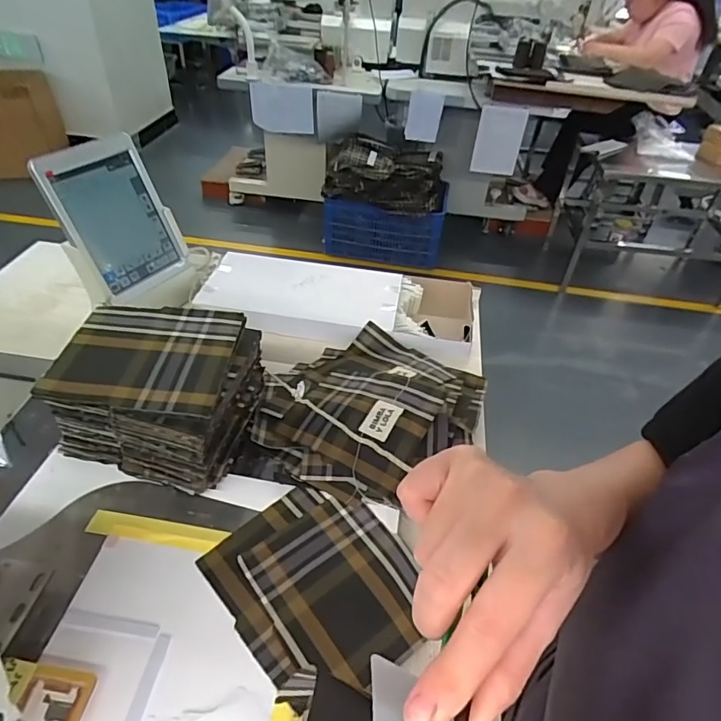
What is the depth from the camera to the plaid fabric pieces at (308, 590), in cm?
47.3
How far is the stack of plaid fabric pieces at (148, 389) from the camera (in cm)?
55.3
